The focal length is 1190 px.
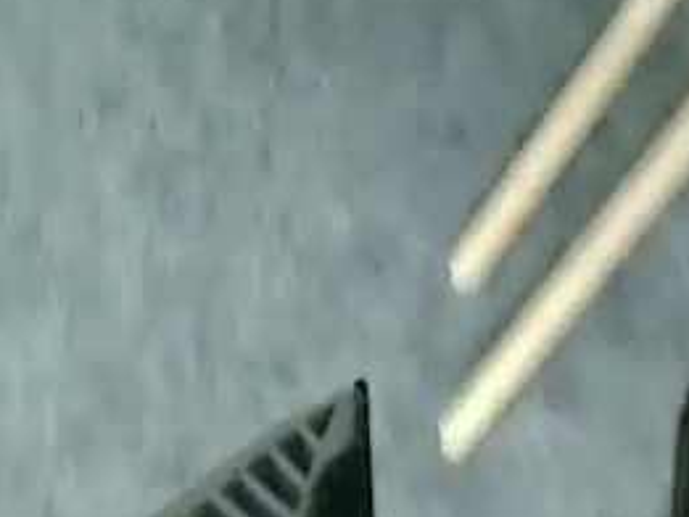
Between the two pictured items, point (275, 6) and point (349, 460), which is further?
point (275, 6)

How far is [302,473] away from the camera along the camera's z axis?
0.114 metres

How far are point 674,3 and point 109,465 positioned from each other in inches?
6.39

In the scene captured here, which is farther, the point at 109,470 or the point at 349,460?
the point at 109,470

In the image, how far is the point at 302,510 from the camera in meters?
0.108

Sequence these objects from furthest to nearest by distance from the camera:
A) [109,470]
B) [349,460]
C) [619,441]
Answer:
[109,470] > [619,441] > [349,460]

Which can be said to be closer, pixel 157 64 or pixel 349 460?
pixel 349 460

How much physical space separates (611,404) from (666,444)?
12 millimetres

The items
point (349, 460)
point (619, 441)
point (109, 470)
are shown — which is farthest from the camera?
point (109, 470)

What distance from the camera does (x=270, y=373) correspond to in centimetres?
25.5

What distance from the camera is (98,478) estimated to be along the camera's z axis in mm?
282

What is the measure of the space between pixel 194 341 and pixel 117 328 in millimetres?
20

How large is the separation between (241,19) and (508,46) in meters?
0.057

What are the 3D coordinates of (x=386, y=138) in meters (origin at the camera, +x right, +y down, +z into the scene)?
(0.008, -0.023, 0.233)

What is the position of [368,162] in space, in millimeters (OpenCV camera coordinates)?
(5, -19, 235)

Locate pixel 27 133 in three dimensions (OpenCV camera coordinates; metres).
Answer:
(-0.069, -0.028, 0.274)

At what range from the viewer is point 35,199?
0.276m

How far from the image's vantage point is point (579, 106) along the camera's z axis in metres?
0.213

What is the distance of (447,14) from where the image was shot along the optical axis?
222 mm

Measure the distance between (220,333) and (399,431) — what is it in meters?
0.045

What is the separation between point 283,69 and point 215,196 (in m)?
0.032

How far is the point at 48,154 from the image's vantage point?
272 mm

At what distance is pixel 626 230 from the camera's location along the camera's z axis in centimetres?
21.2
